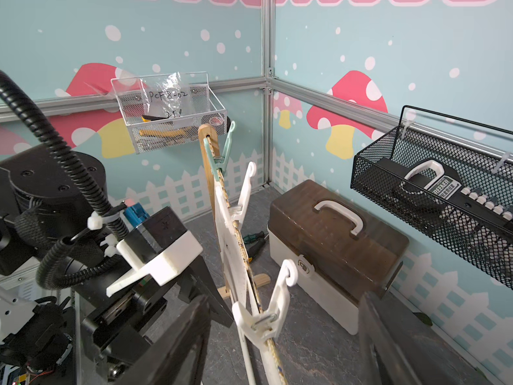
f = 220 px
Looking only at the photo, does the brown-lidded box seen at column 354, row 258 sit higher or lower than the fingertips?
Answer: higher
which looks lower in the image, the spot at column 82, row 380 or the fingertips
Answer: the spot at column 82, row 380
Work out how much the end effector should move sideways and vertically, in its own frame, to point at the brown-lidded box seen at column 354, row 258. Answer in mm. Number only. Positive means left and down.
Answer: [-152, 241]
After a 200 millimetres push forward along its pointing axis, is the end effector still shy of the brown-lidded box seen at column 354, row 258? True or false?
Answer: true
